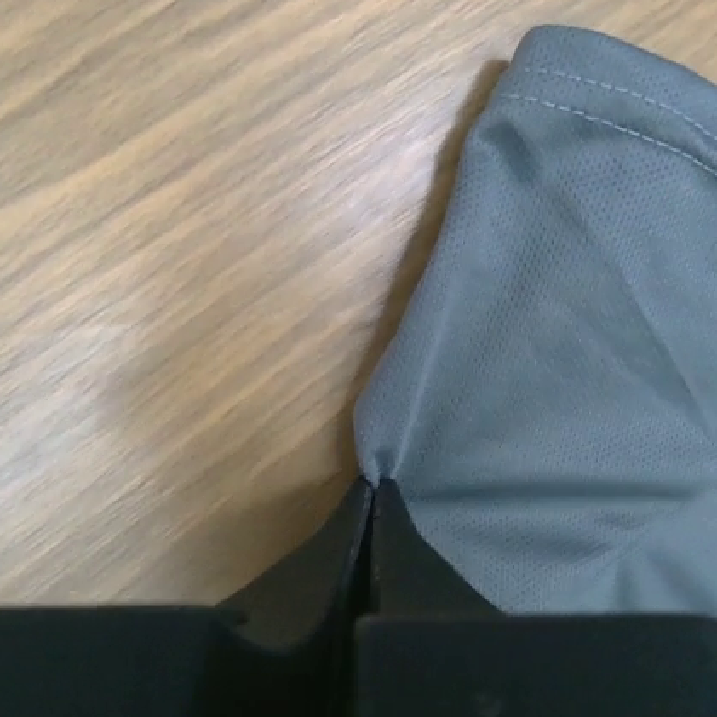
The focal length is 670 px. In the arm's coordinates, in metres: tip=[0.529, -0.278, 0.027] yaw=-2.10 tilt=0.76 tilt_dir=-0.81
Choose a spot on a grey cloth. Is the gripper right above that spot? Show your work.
Grey cloth: at (648, 399)
Going straight down, the gripper lands at: (372, 491)
Gap right in the picture ~ 0.066 m
Gap up in the picture ~ 0.019 m
Picture right, in the arm's axes = (cos(yaw), sin(yaw)) = (cos(-2.10), sin(-2.10)) = (-0.505, -0.863)
Picture up, in the arm's axes = (-sin(yaw), cos(yaw)) = (0.863, -0.505)
Move = gap right * picture right + gap up * picture up = 0.066 * (-0.505, -0.863) + 0.019 * (0.863, -0.505) = (-0.017, -0.067) m
Goal = tip + move = (0.529, -0.278) + (-0.017, -0.067) = (0.512, -0.345) m
Length of the move = sqrt((-0.017)**2 + (-0.067)**2) = 0.069 m
Lined up (within 0.02 m)? 0.069 >= 0.02, so no
